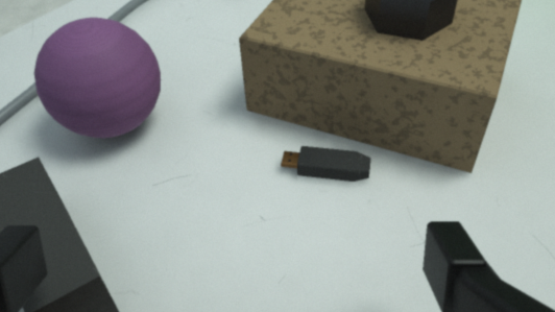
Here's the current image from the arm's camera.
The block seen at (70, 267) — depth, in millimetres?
Looks like 156 mm.
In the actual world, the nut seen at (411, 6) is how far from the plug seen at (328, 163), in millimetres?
Roughly 68 mm in a straight line.
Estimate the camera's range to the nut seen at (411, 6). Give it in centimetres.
Maybe 19.5 cm.
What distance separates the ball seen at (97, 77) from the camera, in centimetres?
19.7 cm or so.
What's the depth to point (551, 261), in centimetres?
It's roughly 17.9 cm from the lens.
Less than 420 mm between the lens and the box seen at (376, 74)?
Yes.
